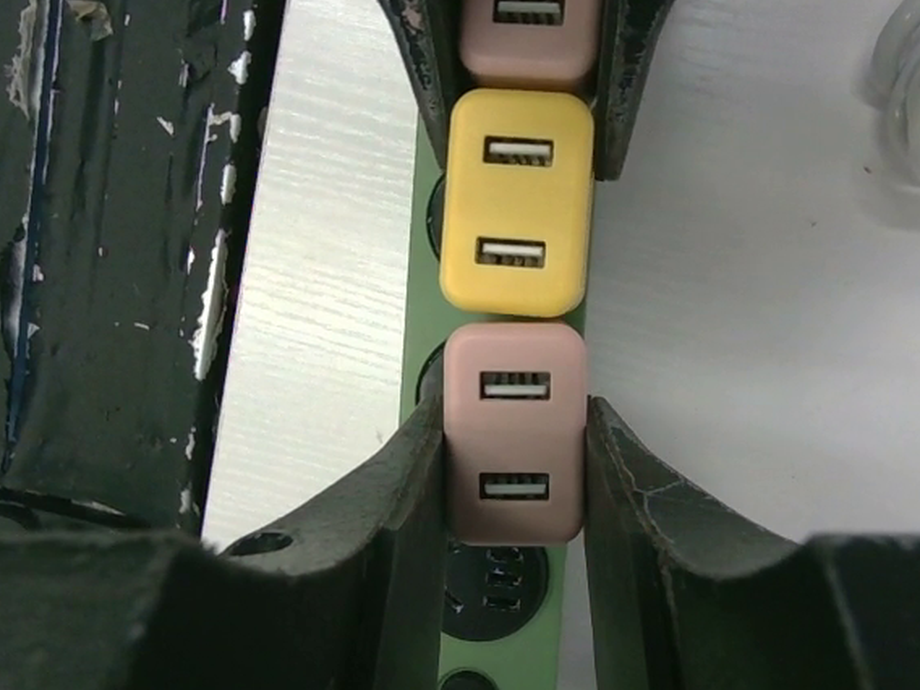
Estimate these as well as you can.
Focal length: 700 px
Tell me whether the green strip at (519, 660) has to head closer to the camera or farther from the camera to reach the yellow plug at (519, 169).
Options: farther | closer
closer
When the pink USB plug at (514, 360) is moved over to the green strip at (519, 660), does it end up farther from the camera or closer to it?
Options: closer | farther
farther
Considering only the image's vertical axis, to reach the pink USB plug at (514, 360), which way does the green strip at (519, 660) need to move?
Options: down | up
up
In the robot's view, is the yellow plug at (519, 169) wider than 1 cm?
Options: No | Yes
Yes
